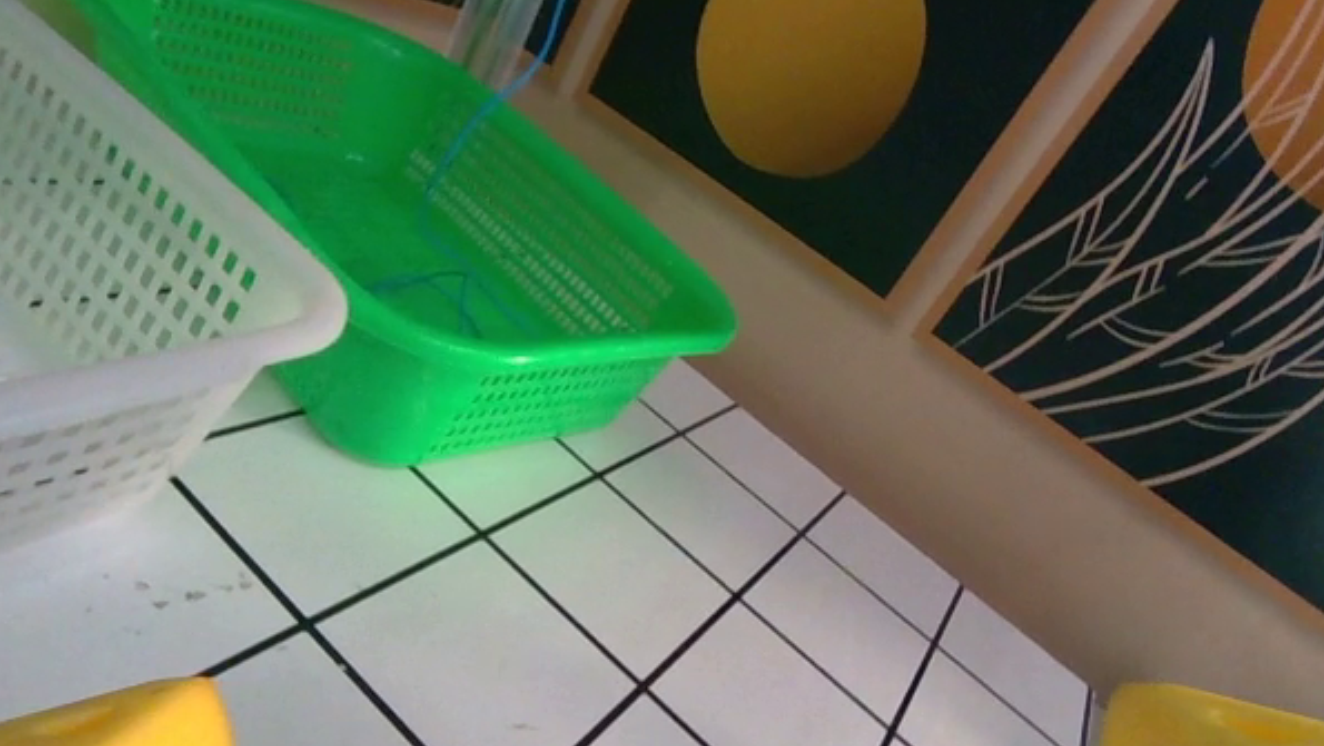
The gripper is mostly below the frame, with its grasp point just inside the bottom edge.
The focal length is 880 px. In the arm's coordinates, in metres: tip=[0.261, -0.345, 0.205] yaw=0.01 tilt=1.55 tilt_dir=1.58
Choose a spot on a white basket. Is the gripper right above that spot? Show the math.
White basket: pixel (123, 290)
Going straight down, the gripper lands: below the picture
Gap right in the picture: about -0.163 m
Gap up in the picture: about 0.249 m
Picture right, in the arm's axes = (cos(yaw), sin(yaw)) = (cos(0.01), sin(0.01)) = (1.000, 0.010)
Picture up, in the arm's axes = (-sin(yaw), cos(yaw)) = (-0.010, 1.000)
Move = gap right * picture right + gap up * picture up = -0.163 * (1.000, 0.010) + 0.249 * (-0.010, 1.000) = (-0.165, 0.247) m
Target = tip + move = (0.261, -0.345) + (-0.165, 0.247) = (0.096, -0.098) m
Distance to move = sqrt((-0.165)^2 + 0.247^2) = 0.297 m
Lined up (within 0.02 m)? 0.297 >= 0.02, so no
